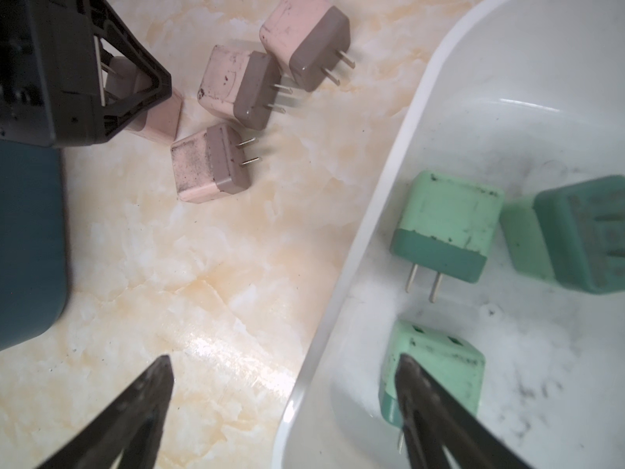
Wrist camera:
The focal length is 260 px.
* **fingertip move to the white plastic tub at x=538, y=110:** 14 cm to the right; 8 cm up; 10 cm forward
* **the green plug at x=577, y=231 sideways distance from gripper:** 12 cm to the right
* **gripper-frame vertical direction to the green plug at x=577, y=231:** up
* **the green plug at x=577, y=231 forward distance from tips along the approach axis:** 3 cm
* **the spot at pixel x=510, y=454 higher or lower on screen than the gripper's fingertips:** lower
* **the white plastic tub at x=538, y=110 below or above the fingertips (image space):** above
